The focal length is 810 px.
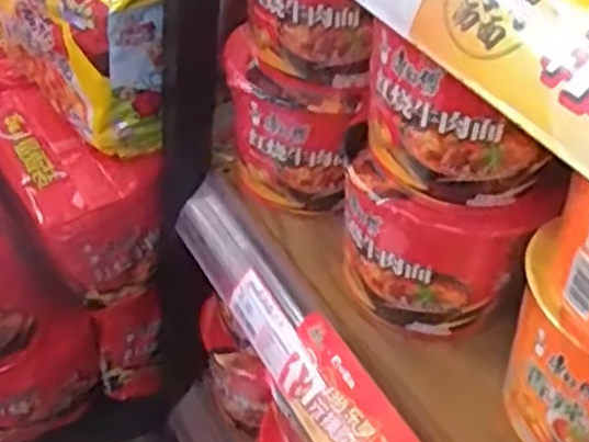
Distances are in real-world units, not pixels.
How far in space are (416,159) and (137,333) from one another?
399 mm

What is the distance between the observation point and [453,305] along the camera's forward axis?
495mm

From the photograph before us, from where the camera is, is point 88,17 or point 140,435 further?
point 140,435

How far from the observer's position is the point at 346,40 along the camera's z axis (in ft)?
1.667

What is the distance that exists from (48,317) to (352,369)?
0.979 ft

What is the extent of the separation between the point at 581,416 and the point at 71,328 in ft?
1.448

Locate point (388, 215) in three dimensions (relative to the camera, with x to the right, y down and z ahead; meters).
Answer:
(0.053, -0.003, 0.459)

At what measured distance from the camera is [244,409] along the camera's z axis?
0.724 metres

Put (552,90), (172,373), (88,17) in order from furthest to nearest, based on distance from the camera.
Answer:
(172,373), (88,17), (552,90)

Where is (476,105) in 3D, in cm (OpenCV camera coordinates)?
(9.0, -5.7, 40.4)

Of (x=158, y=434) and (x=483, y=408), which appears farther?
(x=158, y=434)

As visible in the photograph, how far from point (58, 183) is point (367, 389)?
1.046 feet

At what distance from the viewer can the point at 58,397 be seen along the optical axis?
0.759 metres

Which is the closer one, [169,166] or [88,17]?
[88,17]

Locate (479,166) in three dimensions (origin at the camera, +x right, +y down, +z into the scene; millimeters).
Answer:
(97, -29, 430)

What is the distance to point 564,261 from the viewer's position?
1.299ft

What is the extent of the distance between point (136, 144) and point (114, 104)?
0.158 feet

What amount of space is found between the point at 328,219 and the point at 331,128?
89mm

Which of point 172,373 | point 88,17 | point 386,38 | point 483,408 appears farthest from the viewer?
point 172,373

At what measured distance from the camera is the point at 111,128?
0.622m

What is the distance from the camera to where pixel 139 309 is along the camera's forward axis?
727 mm

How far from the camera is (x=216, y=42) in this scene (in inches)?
23.02

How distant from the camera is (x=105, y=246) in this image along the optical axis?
0.653 meters
